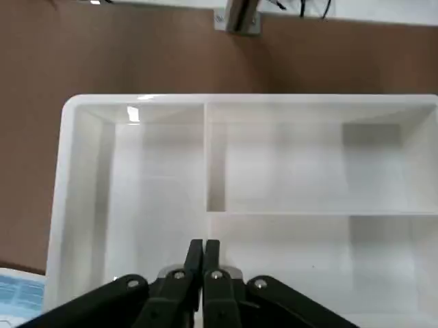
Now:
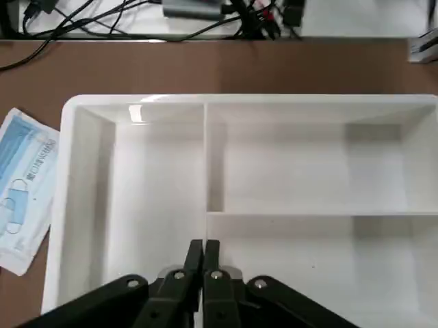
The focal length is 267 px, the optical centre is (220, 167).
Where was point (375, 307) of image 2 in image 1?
out of view
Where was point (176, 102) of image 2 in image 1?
moved
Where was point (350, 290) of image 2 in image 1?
out of view
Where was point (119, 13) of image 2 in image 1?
out of view
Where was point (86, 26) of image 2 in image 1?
out of view
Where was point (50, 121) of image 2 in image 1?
out of view
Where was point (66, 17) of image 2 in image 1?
out of view
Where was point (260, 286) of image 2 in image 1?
on the gripper
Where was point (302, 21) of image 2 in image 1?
out of view
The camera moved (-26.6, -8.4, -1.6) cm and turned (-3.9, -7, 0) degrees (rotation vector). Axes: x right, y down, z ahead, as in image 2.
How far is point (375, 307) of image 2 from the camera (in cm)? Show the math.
In image 1: out of view, so can't triangulate
Depth: about 18.6 cm
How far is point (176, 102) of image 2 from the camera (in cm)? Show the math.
In image 1: it moved, so can't triangulate
Depth: about 17.0 cm
